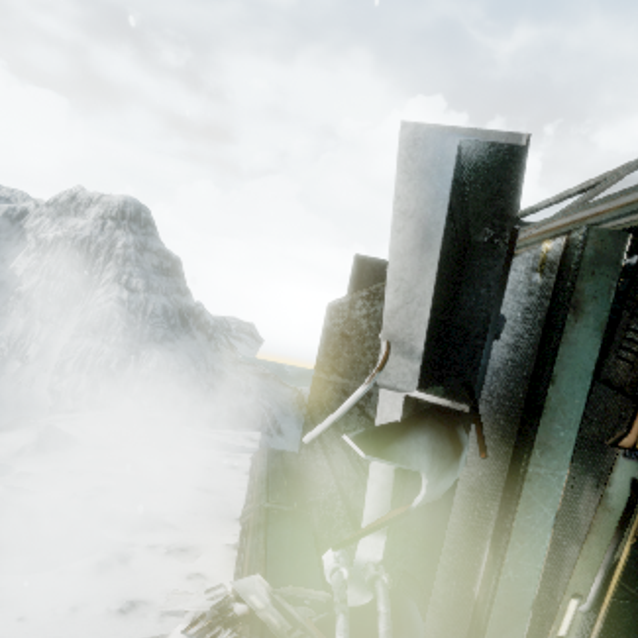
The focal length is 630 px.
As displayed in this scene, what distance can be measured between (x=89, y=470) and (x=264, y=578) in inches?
158

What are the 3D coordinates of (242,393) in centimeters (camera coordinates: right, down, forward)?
(-175, 179, 1429)

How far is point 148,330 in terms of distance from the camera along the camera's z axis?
46.0 feet

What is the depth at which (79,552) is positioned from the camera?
19.3 ft

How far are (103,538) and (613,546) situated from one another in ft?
18.0

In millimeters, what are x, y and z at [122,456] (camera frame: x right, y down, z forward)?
(-2975, 2125, 9284)

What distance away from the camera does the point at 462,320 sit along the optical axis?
2.72m

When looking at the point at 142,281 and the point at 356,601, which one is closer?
the point at 356,601

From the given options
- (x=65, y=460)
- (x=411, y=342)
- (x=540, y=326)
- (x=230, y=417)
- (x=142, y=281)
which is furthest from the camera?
(x=142, y=281)

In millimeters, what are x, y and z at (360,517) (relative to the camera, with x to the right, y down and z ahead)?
(292, 1418, 4272)

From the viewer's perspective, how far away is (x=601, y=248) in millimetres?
2154

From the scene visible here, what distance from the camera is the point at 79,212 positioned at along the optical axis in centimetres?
1645

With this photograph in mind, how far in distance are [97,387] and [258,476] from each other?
518 cm

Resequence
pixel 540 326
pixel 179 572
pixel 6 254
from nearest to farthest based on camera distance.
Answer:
pixel 540 326 → pixel 179 572 → pixel 6 254

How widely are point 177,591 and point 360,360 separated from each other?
261 cm

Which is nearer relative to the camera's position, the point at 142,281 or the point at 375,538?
the point at 375,538

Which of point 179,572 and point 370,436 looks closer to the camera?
point 370,436

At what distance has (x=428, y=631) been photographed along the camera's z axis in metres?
2.85

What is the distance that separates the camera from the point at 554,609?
210 centimetres

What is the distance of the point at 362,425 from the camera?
5006 millimetres

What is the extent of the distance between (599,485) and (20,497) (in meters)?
6.49

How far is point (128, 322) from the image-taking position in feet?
45.9

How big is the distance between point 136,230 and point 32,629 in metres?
12.7
